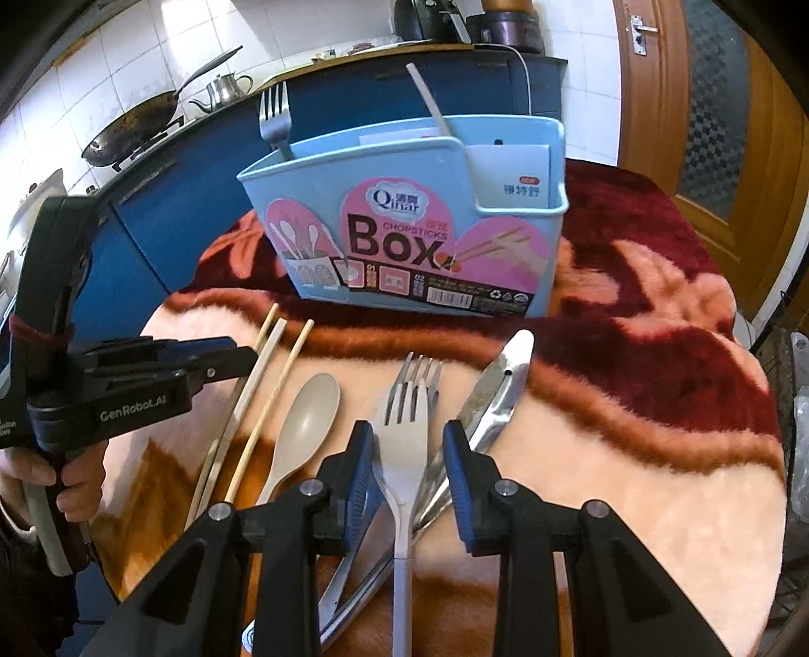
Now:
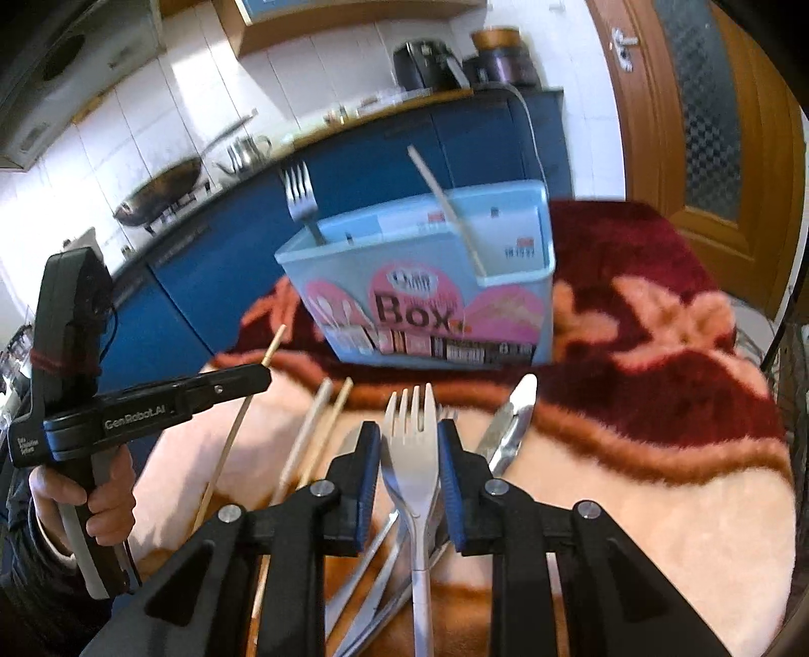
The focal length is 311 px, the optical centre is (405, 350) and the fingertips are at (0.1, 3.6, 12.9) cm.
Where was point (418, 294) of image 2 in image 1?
[402, 218]
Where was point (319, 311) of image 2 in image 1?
[281, 238]
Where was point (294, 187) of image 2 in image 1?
[269, 107]
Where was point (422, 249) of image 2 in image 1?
[413, 162]
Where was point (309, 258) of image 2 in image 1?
[275, 174]
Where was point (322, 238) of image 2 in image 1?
[293, 160]
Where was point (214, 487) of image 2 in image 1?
[157, 445]
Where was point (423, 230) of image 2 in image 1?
[418, 140]
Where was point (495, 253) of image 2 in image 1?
[494, 187]
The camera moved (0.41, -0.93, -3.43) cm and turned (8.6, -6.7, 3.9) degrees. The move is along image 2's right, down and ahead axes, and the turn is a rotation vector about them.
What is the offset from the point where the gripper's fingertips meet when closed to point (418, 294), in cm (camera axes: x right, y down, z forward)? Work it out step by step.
Match in image 1: (402, 218)
Lens distortion: too large to triangulate
Estimated depth ≈ 18.7 cm
Right of the camera = (x − centre x) × depth / focal length = (418 − 405) × 18.7 / 311 = 0.8 cm
Down from the camera = (y − centre y) × depth / focal length = (294 − 350) × 18.7 / 311 = -3.4 cm
Offset = (right, down, depth) − fingertips = (0.8, -3.4, 18.7) − (0.1, 3.6, 12.9) = (0.7, -7.0, 5.8) cm
Between the fingers? no
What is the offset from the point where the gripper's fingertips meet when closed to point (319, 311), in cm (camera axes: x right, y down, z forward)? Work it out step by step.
Match in image 1: (281, 238)
Lens distortion: too large to triangulate
Estimated depth ≈ 23.5 cm
Right of the camera ≈ -6.7 cm
Down from the camera ≈ -3.1 cm
Offset = (right, down, depth) − fingertips = (-6.7, -3.1, 23.5) − (0.1, 3.6, 12.9) = (-6.8, -6.7, 10.6) cm
Between the fingers? no
